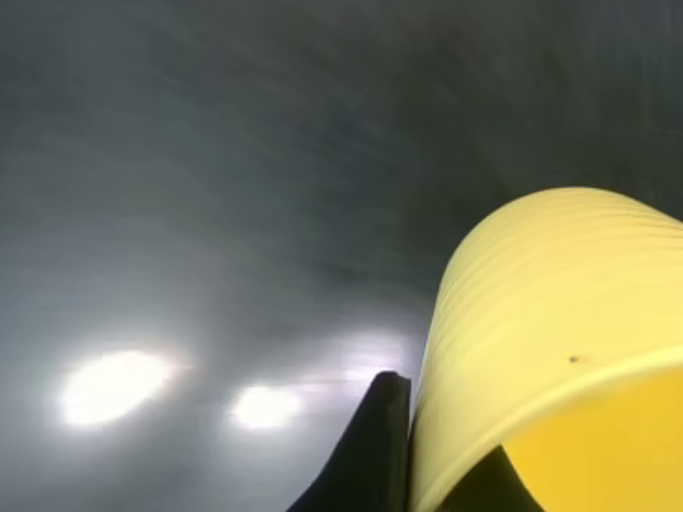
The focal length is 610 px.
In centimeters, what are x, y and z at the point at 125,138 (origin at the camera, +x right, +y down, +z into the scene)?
(-5.7, -3.1, 16.3)

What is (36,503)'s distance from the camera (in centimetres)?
17.6

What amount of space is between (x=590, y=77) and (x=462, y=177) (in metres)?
0.05

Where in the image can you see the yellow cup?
(642, 377)

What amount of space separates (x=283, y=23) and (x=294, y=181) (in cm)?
4.3

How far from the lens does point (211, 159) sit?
16.6 centimetres

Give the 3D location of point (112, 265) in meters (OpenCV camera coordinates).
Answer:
(-0.062, 0.002, 0.168)

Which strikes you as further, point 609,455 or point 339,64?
point 339,64

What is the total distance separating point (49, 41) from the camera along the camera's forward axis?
6.25 inches

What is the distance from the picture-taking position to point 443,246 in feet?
0.57

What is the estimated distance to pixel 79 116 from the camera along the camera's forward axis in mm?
162

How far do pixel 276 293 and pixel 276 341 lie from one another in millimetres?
14

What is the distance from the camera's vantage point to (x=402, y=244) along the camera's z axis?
17.4 cm

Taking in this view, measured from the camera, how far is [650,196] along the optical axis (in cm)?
17.8

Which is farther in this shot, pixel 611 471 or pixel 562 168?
pixel 562 168

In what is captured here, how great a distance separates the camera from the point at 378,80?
16.7 centimetres
